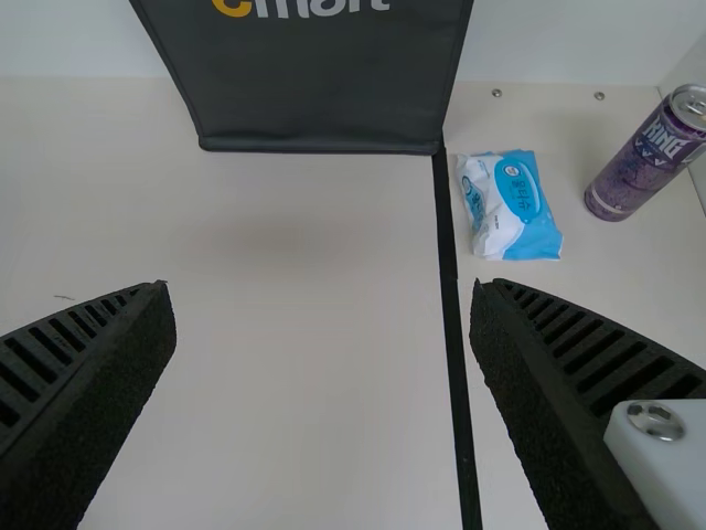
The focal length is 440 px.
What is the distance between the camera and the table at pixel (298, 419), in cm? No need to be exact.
Maybe 41 centimeters.
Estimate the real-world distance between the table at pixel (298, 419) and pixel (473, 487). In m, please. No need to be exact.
About 0.17 meters, straight-line.
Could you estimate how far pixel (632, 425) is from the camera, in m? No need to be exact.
0.06 meters.
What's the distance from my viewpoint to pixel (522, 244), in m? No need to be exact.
0.45 meters or so.
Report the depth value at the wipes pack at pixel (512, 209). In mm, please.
Its depth is about 443 millimeters.
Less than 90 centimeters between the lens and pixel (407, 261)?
Yes
